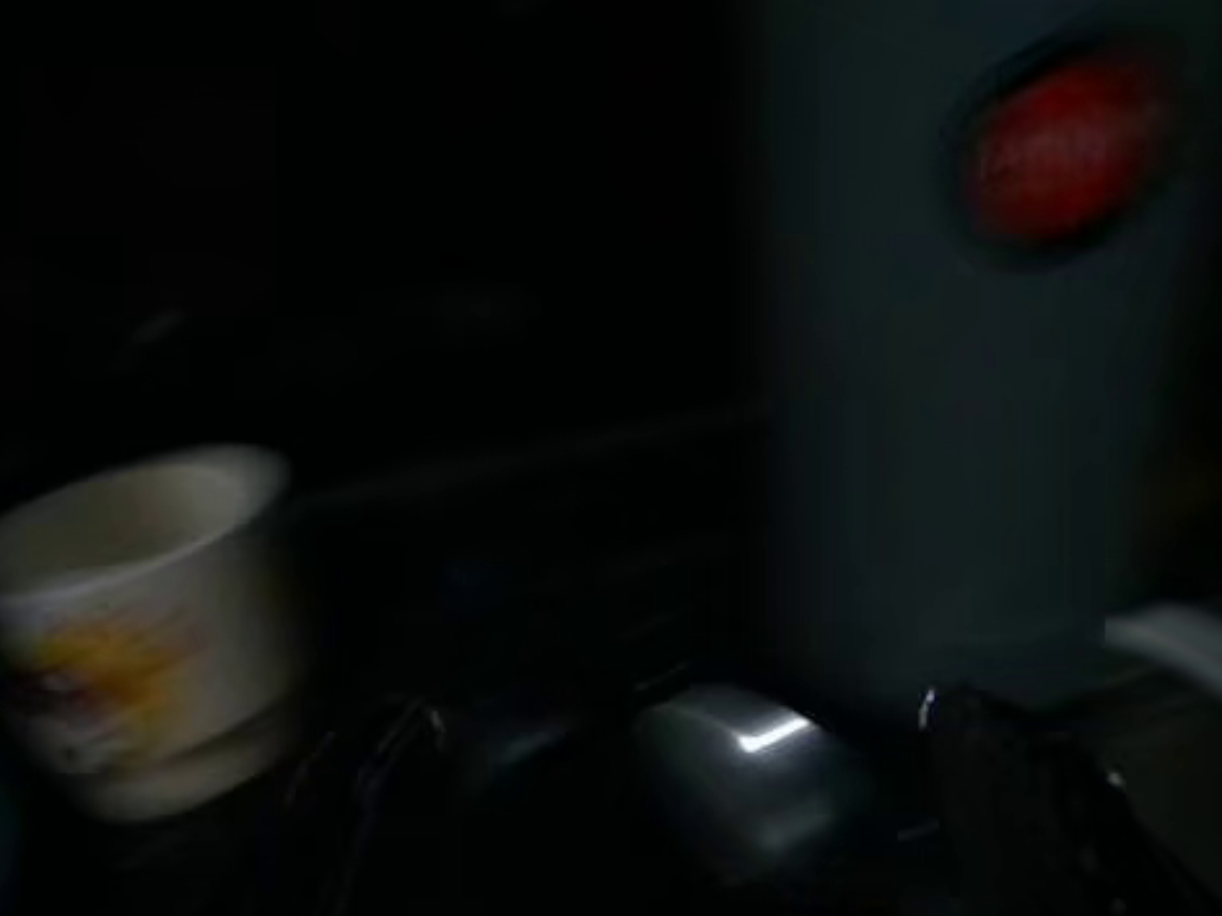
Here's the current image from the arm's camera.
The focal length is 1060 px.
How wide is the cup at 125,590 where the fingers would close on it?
7.4 centimeters.
